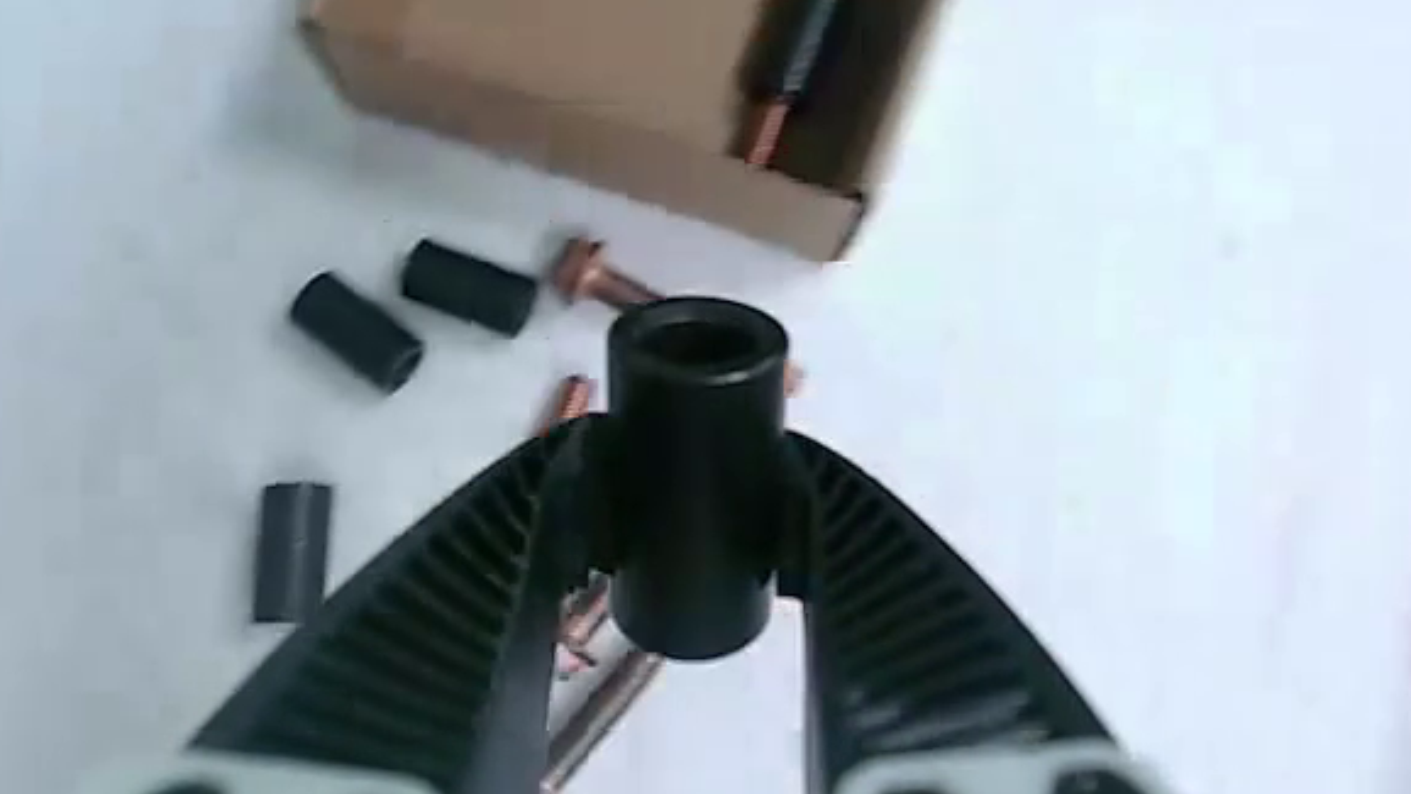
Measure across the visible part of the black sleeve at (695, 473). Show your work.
True span ~ 4.4 cm
Opposite edges: (684, 661), (706, 300)
Span in pixels = sqrt((706 - 684)**2 + (661 - 300)**2) = 362 px
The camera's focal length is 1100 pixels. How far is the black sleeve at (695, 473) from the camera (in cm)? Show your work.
Depth = focal length * true span / span in pixels = 1100 * 4.4 / 362 = 13.4 cm
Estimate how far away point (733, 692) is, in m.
0.283
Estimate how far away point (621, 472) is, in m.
0.127
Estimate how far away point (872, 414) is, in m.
0.301
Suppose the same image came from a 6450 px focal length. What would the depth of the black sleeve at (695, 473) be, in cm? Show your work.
Depth = focal length * true span / span in pixels = 6450 * 4.4 / 362 = 78.4 cm
